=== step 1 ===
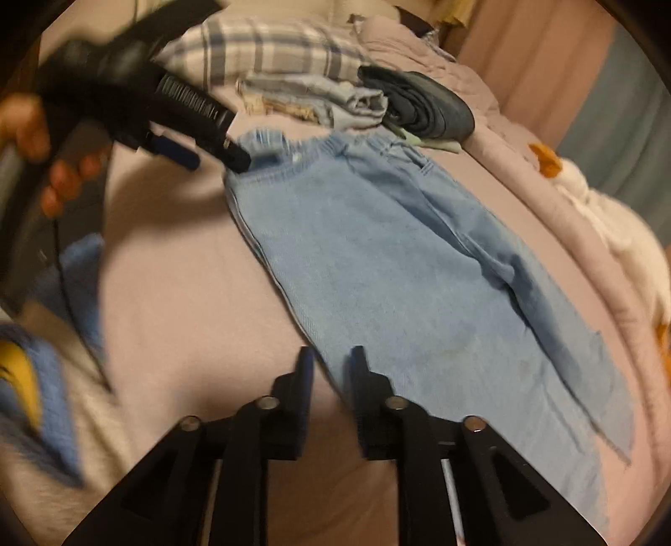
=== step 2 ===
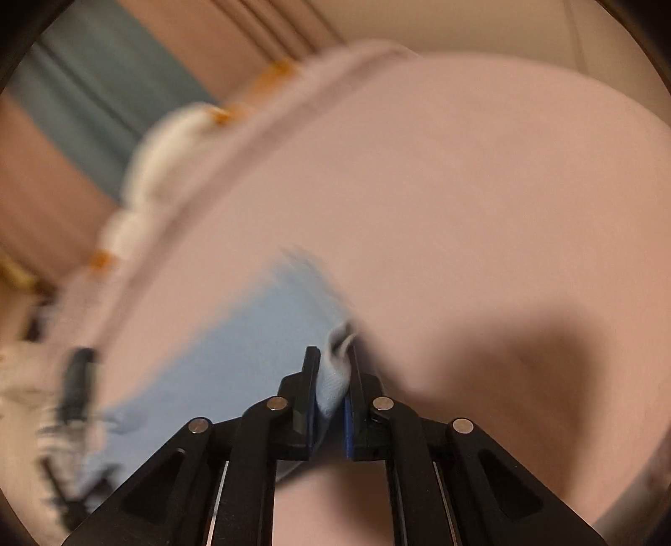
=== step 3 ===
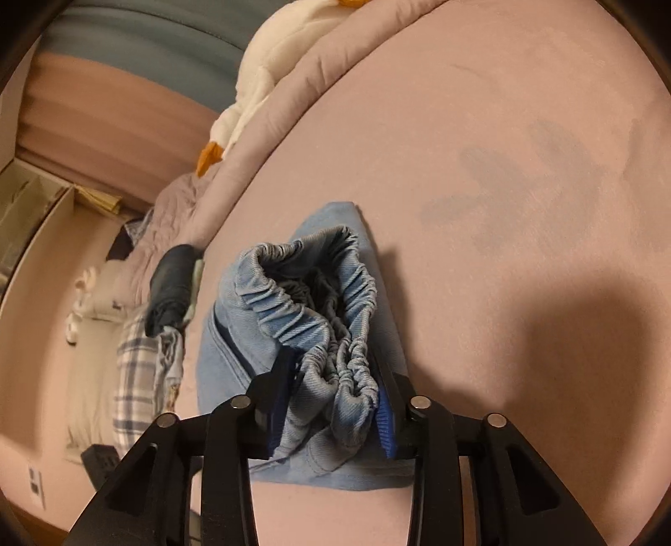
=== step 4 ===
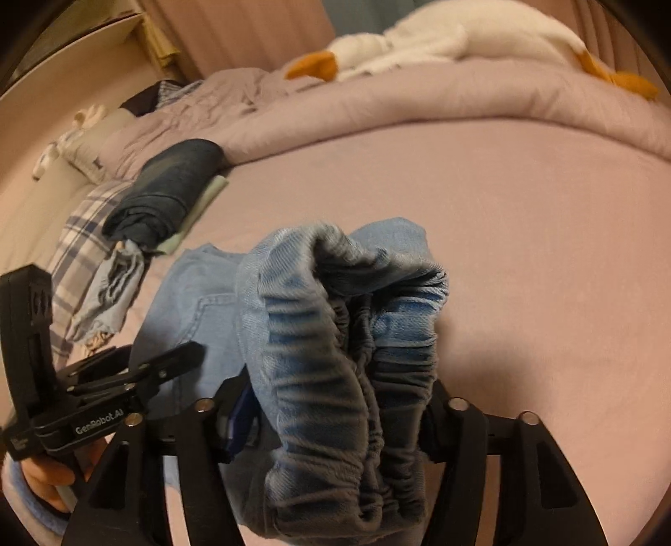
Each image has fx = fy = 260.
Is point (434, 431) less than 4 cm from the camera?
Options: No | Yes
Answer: No
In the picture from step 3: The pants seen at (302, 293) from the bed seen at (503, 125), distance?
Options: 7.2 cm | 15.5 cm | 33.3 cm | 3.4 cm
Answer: 15.5 cm
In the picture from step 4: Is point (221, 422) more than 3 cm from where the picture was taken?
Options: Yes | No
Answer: Yes
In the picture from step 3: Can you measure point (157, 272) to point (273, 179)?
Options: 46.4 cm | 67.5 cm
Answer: 46.4 cm
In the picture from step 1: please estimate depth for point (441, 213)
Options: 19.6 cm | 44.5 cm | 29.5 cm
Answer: 19.6 cm
